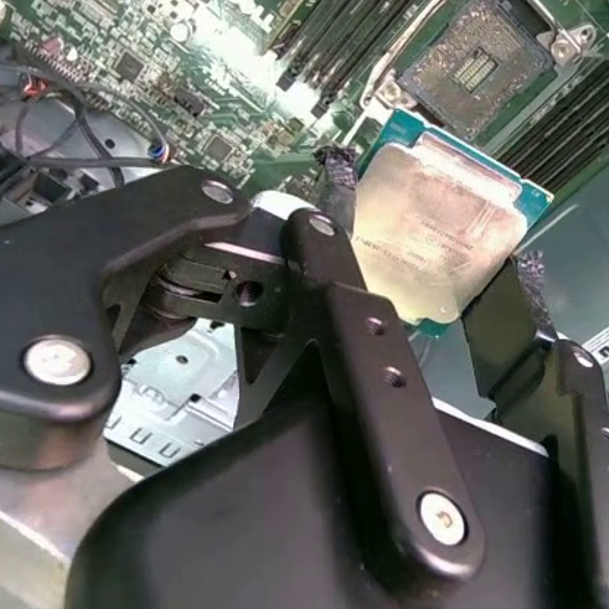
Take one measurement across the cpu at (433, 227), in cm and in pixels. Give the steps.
True size ≈ 4.3 cm
Edges: (358, 176), (497, 271)
Apparent size = sqrt((497 - 358)^2 + (271 - 176)^2) = 168 px
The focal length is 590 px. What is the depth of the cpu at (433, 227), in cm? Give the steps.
Depth = focal length * true size / apparent size = 590 * 4.3 / 168 = 15.1 cm
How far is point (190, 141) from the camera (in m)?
0.314
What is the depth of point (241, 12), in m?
0.275
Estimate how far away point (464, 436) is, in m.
0.086
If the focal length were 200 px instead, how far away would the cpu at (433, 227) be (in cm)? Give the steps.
Depth = focal length * true size / apparent size = 200 * 4.3 / 168 = 5.1 cm
